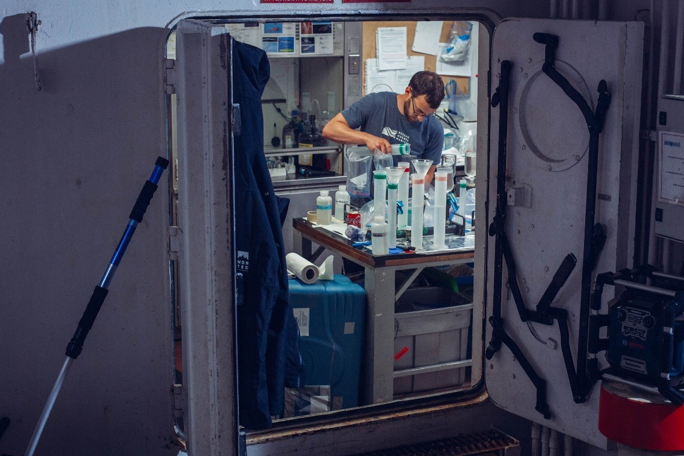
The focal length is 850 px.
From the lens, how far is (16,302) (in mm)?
2966

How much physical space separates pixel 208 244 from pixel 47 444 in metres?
1.10

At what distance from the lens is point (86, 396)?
3082mm

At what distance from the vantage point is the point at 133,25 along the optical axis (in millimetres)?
2904

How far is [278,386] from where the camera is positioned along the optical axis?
2946 millimetres

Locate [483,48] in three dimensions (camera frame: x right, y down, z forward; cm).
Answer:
(60, -76, 358)

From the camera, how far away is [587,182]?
9.80ft

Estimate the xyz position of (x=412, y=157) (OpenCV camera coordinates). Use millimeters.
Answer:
(417, -417, 5001)

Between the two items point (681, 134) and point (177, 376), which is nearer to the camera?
point (681, 134)

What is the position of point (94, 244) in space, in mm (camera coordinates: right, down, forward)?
(-879, 60, 3019)

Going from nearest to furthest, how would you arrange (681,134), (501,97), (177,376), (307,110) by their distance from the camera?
1. (681,134)
2. (501,97)
3. (177,376)
4. (307,110)

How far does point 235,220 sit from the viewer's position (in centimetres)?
264

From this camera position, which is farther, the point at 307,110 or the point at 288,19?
the point at 307,110

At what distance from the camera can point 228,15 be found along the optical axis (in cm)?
298

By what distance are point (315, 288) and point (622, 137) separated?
1.79 m

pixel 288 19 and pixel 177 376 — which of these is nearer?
pixel 288 19

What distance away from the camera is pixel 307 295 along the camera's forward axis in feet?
13.6

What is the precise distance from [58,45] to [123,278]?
2.75 feet

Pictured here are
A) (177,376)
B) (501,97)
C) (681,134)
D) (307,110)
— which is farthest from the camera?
(307,110)

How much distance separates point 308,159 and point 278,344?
3.64 meters

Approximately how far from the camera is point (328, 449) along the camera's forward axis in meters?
3.48

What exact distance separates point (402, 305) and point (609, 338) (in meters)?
1.96

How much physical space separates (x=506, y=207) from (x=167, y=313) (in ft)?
4.52
